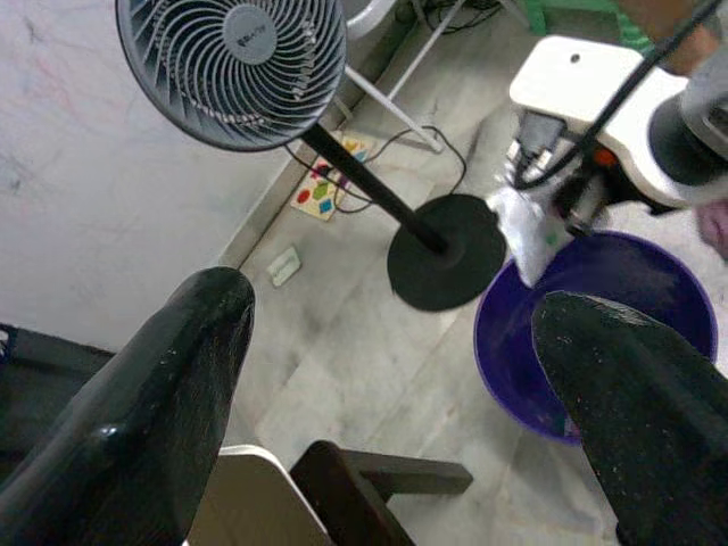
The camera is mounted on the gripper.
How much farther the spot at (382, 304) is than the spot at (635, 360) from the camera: 101.1 centimetres.
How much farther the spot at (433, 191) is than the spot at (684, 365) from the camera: 105.2 centimetres.
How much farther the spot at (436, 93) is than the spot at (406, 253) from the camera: 17.1 centimetres.
